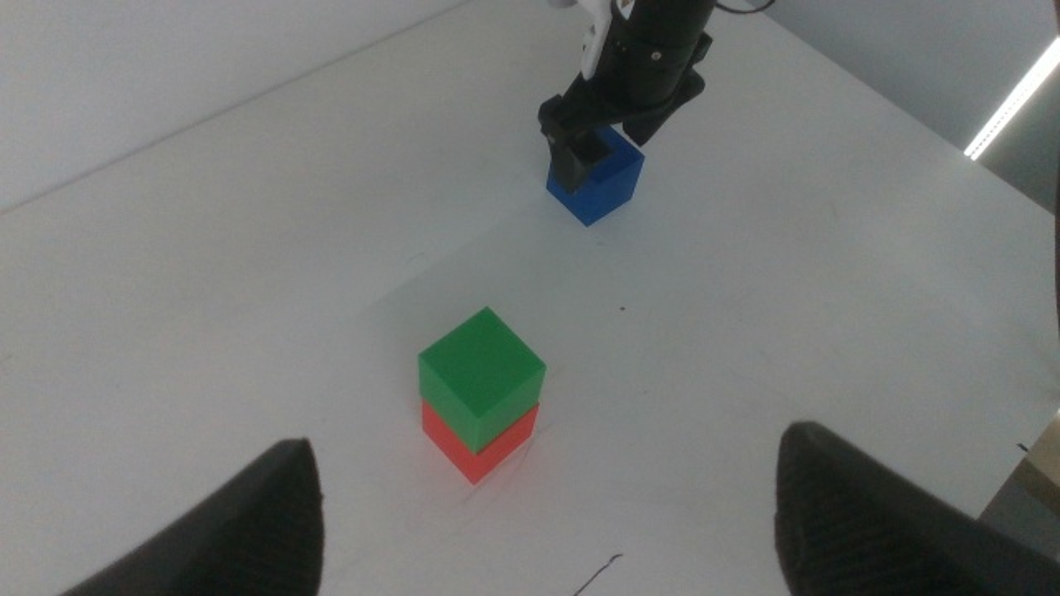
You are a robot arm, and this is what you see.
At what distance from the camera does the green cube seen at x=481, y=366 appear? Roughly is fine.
40 centimetres
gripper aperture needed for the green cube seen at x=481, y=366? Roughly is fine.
6 centimetres
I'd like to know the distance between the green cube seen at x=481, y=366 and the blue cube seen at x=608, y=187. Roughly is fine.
23 centimetres
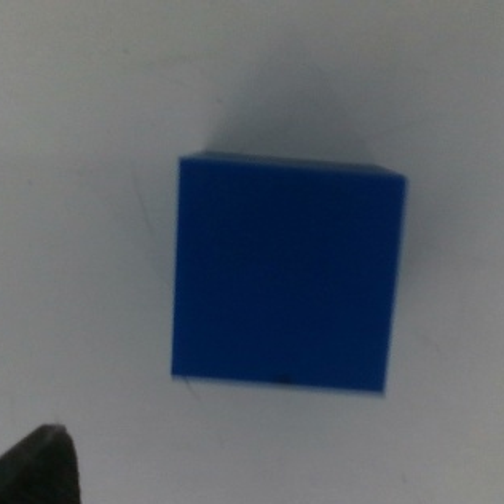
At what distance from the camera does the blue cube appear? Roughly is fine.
16 centimetres
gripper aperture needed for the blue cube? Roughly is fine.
5 centimetres
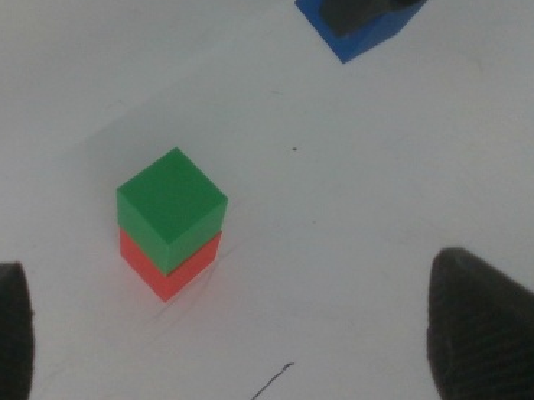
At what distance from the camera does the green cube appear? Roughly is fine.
40 centimetres
